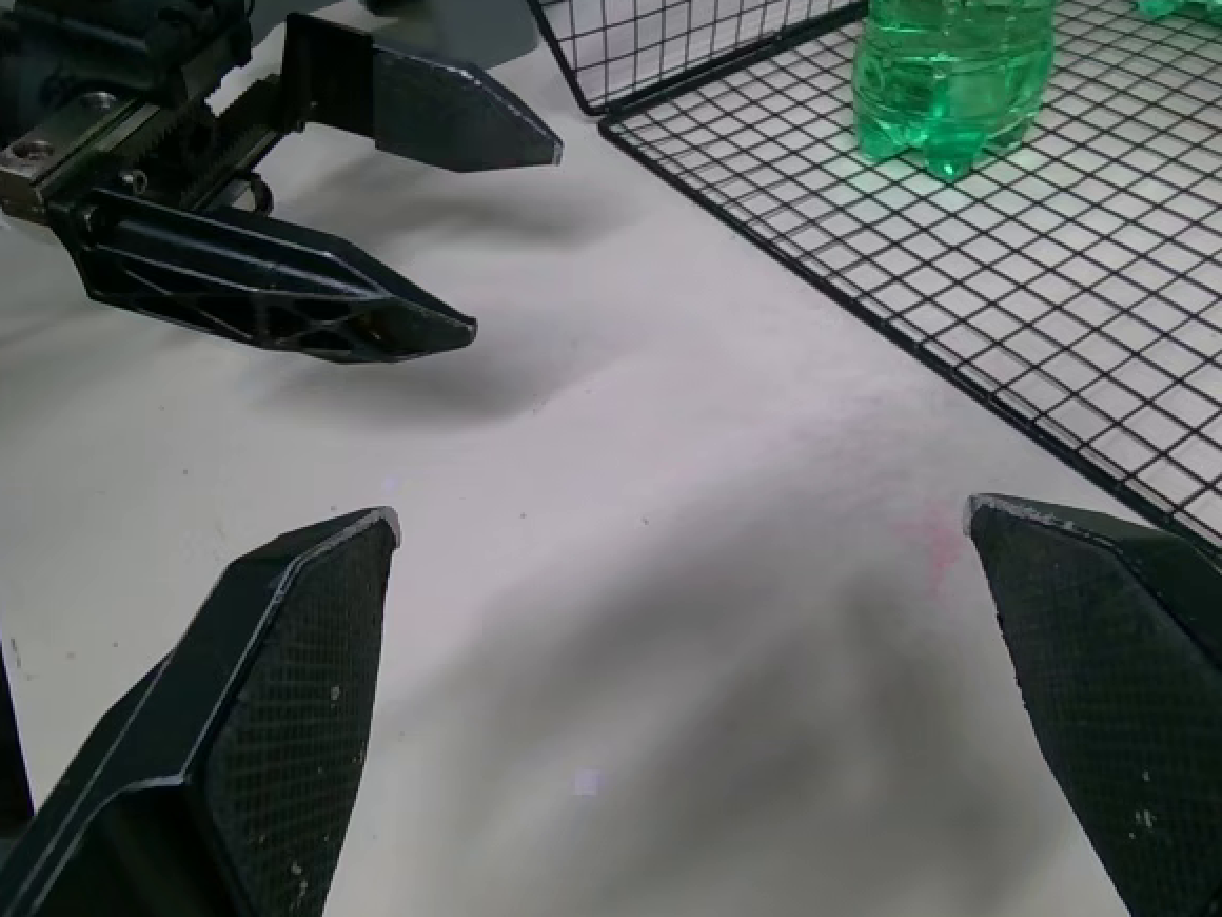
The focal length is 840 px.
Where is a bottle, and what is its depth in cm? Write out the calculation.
Pixel: (951, 62)
Edges: (854, 85), (1043, 85)
Size in the image = 1043 - 854 = 189 px
Real size: about 5.8 cm
Distance from the camera = focal length * real size / size in the image = 840 * 5.8 / 189 = 25.8 cm
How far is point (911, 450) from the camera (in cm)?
20.4
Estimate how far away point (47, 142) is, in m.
0.151
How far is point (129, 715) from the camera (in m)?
0.062
